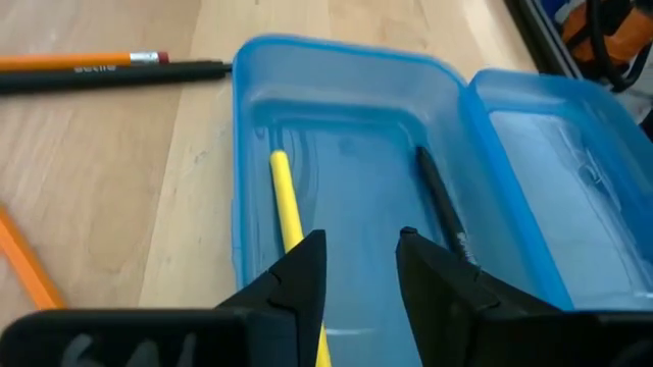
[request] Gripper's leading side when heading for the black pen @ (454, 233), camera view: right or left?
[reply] right
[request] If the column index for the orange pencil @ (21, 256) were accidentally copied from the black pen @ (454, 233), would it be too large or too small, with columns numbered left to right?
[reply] too large
